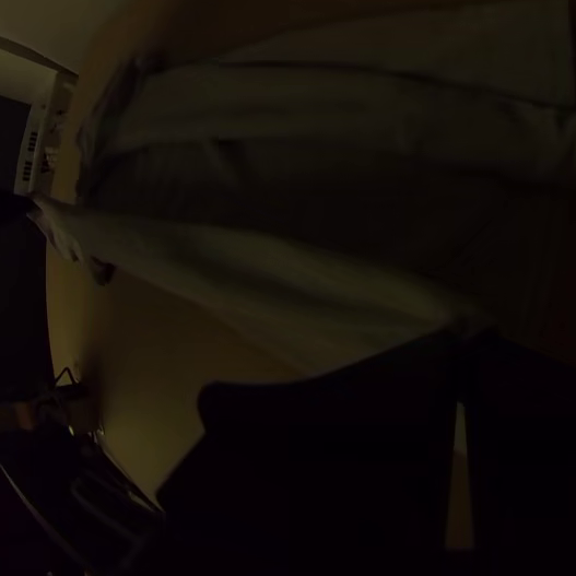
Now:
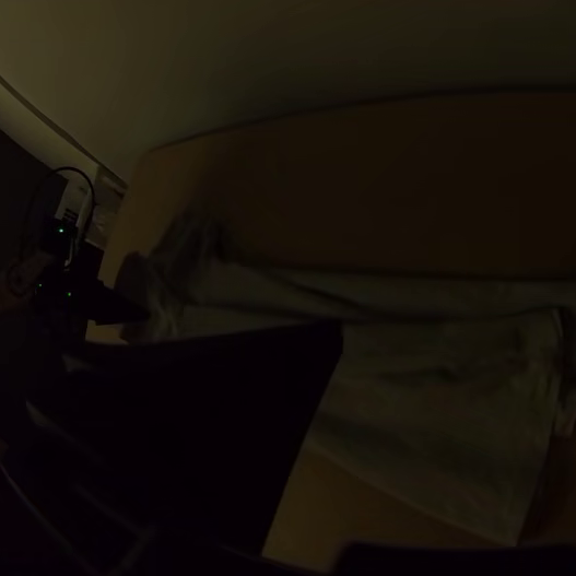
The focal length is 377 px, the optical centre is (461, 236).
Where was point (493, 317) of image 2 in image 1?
[460, 43]
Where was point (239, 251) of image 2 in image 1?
[176, 64]
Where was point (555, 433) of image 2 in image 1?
[556, 186]
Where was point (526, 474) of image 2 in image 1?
[518, 253]
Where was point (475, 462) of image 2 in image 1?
[444, 238]
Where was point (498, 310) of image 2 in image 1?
[467, 36]
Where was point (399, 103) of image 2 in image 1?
out of view
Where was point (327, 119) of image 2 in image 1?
out of view
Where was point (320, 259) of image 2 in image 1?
[257, 35]
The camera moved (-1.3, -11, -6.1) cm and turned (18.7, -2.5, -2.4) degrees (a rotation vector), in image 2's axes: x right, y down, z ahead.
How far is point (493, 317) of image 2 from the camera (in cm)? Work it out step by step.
Same point in image 1: (460, 43)
Lens distortion: too large to triangulate
Estimated depth ~ 29.8 cm
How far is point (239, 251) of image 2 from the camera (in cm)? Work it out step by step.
Same point in image 1: (176, 64)
Lens distortion: too large to triangulate
Estimated depth ~ 39.7 cm
